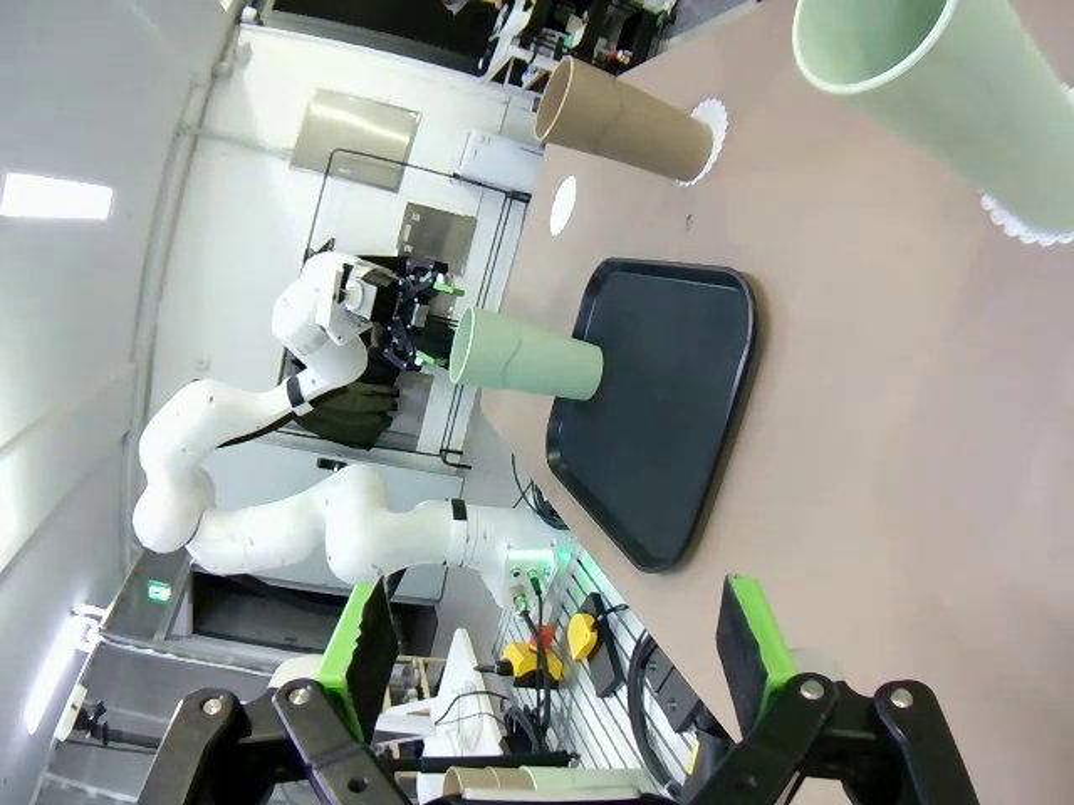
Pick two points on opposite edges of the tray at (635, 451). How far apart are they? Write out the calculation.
Real span: about 26.5 cm
Edge pixels: (611, 539), (686, 266)
Span in pixels = sqrt((686 - 611)^2 + (539 - 266)^2) = 283 px
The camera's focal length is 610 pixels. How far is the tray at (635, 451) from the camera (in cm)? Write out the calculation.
Distance from the camera = focal length * real span / span in pixels = 610 * 26.5 / 283 = 57.1 cm
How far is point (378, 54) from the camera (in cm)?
366.4
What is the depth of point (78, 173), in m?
2.12
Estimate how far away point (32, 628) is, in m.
2.24
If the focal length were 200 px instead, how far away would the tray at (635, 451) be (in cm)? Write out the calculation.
Distance from the camera = focal length * real span / span in pixels = 200 * 26.5 / 283 = 18.7 cm
